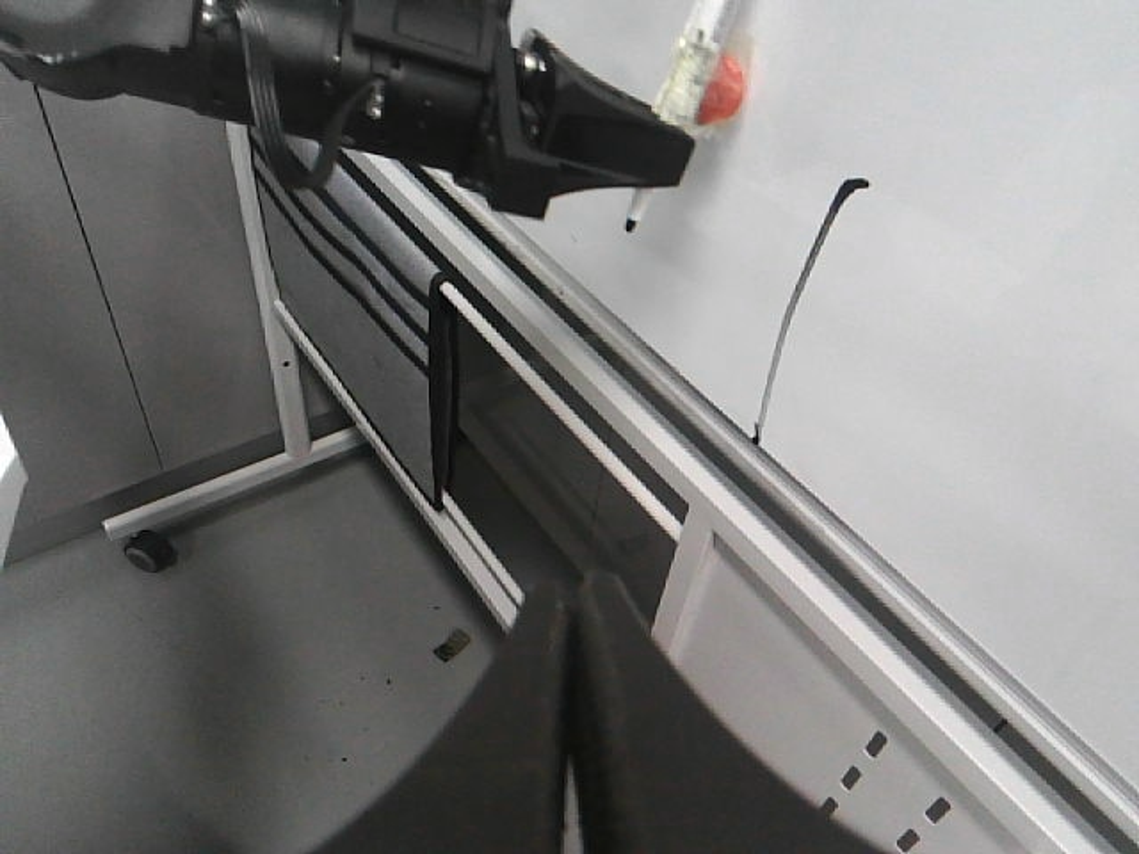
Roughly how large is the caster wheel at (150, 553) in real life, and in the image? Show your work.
Real span ≈ 6.5 cm
Edges: (139, 532), (159, 571)
Apparent span = sqrt((159 - 139)^2 + (571 - 532)^2) = 44 px
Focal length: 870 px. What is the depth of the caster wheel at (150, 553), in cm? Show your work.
Depth = focal length * real span / apparent span = 870 * 6.5 / 44 = 128.5 cm
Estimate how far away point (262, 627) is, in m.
1.236
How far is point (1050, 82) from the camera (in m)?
0.263
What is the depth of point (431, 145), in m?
0.317
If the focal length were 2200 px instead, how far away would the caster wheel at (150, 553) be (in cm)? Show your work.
Depth = focal length * real span / apparent span = 2200 * 6.5 / 44 = 325.0 cm
